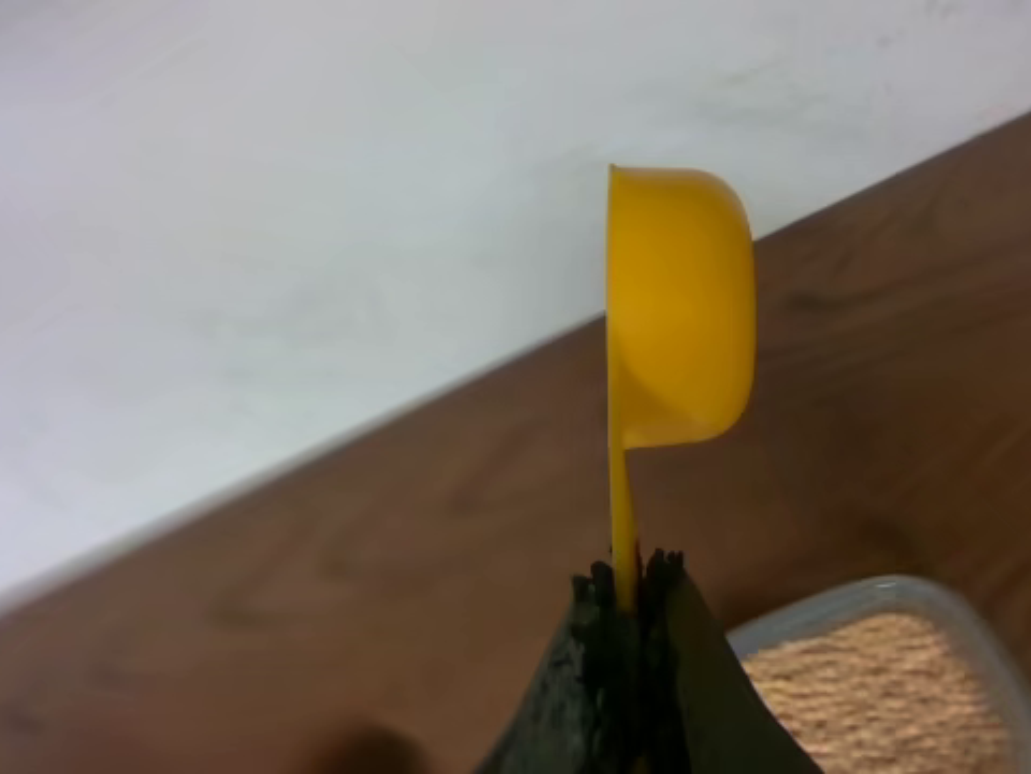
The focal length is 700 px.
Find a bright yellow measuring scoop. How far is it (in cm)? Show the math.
Pixel: (679, 254)
Edges: (608, 389), (748, 389)
Size in the image = 748 - 608 = 140 px
Physical size: about 2.3 cm
Depth = focal length * physical size / size in the image = 700 * 2.3 / 140 = 11.5 cm
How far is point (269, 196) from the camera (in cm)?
40.7
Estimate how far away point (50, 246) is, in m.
0.39
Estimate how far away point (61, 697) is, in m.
0.53
